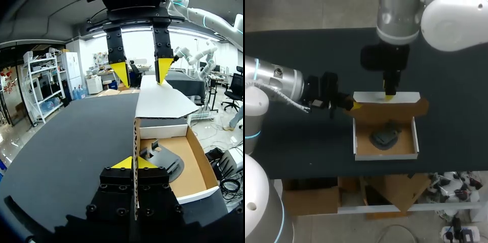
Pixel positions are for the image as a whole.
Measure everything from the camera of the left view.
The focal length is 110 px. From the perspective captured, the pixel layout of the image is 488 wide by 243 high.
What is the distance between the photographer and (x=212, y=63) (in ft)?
3.085

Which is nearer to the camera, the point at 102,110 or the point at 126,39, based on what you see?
the point at 102,110

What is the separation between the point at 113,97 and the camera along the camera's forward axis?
67.5cm

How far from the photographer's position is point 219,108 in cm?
176.0

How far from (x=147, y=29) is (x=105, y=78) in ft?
9.571

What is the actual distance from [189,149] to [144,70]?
4.354m

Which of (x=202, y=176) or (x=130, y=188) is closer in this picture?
(x=130, y=188)

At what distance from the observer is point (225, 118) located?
141.2 centimetres

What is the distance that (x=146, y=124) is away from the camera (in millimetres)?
339

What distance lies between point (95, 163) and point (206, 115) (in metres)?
1.928

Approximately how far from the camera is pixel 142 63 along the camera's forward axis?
407.7cm

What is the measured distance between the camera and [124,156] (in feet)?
0.828

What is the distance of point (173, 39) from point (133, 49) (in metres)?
1.873

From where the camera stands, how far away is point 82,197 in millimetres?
166

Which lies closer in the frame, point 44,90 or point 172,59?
point 172,59

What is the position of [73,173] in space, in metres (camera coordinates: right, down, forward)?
(-0.122, 0.126, 0.221)

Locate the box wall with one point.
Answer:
(137,136)

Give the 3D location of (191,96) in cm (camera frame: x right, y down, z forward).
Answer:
(91.7, -33.3, 116.5)
